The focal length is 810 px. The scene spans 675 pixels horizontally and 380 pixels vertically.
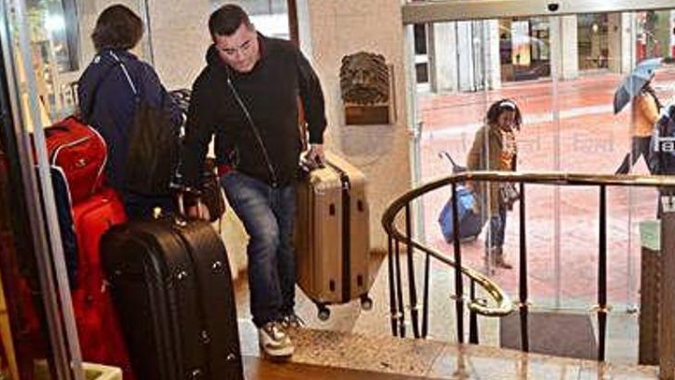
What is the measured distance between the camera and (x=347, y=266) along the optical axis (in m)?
3.41

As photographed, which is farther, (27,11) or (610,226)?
(610,226)

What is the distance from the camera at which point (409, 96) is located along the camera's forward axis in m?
6.01

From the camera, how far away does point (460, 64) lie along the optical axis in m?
6.37

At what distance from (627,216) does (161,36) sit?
4.00m

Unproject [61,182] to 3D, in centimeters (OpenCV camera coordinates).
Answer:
(-74, -2, 215)

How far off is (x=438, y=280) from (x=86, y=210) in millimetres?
4193

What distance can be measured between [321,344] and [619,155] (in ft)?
13.3

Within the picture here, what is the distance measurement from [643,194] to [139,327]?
518 cm

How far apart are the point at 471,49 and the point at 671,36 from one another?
4.72 feet

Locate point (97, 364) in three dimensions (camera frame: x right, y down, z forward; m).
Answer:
(-0.69, 0.50, 2.32)

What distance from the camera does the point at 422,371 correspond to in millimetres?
2946

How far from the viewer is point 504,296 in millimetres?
3879

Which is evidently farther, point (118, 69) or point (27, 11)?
point (118, 69)

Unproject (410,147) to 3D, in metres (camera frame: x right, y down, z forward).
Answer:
(0.55, -0.32, 6.06)

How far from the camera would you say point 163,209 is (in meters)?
2.85

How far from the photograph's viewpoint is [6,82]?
1354 millimetres

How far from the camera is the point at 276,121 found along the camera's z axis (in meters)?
2.95

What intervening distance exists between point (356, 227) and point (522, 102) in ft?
11.4

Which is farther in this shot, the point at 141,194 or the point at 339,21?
the point at 339,21

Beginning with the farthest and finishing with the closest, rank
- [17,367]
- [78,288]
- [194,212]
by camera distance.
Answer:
[194,212], [78,288], [17,367]

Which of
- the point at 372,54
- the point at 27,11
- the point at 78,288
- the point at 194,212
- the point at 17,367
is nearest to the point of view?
the point at 27,11

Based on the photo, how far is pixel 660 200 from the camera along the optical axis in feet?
9.92
